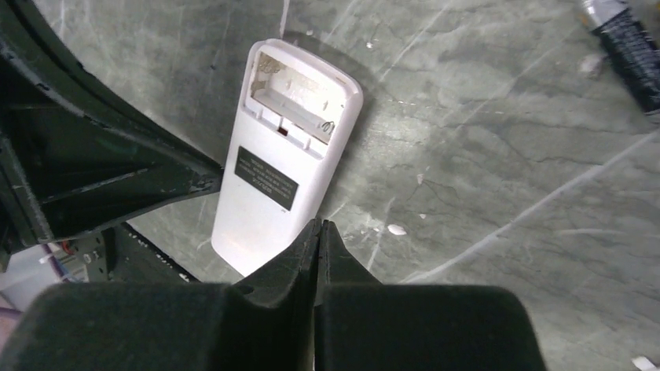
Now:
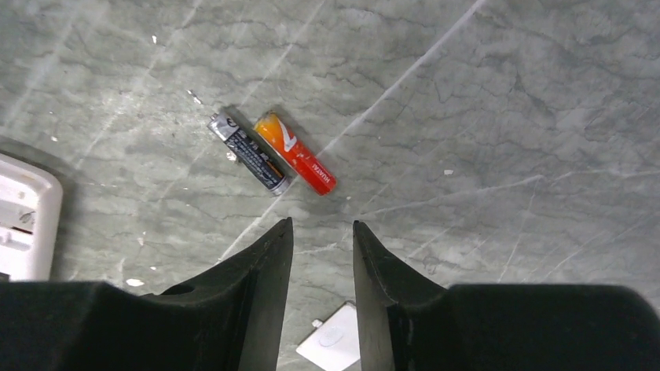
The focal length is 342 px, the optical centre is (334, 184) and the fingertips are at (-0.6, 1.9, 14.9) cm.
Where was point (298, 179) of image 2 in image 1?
out of view
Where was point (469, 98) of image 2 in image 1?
out of view
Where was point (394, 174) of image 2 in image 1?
out of view
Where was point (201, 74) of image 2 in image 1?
out of view
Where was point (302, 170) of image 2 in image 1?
out of view
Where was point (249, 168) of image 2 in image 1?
[625, 74]
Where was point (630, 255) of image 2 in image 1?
out of view
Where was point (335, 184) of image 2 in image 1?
out of view
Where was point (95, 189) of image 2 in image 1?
[391, 106]
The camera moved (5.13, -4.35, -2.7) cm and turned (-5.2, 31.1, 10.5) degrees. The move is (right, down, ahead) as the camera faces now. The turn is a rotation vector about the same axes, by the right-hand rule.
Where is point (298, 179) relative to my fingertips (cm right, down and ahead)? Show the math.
Same point in image 1: out of view, so can't triangulate
Estimated depth ≈ 15.8 cm
Right of the camera = (x − centre x) × depth / focal length = (298 − 334) × 15.8 / 342 = -1.7 cm
Down from the camera = (y − centre y) × depth / focal length = (179 − 184) × 15.8 / 342 = -0.2 cm
From the fingertips = (right, down, depth) − fingertips = (-1.7, -0.2, 15.8) − (-0.6, 1.9, 14.9) = (-1.1, -2.1, 0.9) cm
Between the fingers? no
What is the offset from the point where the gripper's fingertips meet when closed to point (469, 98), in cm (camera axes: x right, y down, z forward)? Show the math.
Same point in image 1: out of view, so can't triangulate
Estimated depth ≈ 14.5 cm
Right of the camera = (x − centre x) × depth / focal length = (469 − 334) × 14.5 / 342 = 5.7 cm
Down from the camera = (y − centre y) × depth / focal length = (98 − 184) × 14.5 / 342 = -3.6 cm
From the fingertips = (right, down, depth) − fingertips = (5.7, -3.6, 14.5) − (-0.6, 1.9, 14.9) = (6.3, -5.5, -0.4) cm
Between the fingers? no
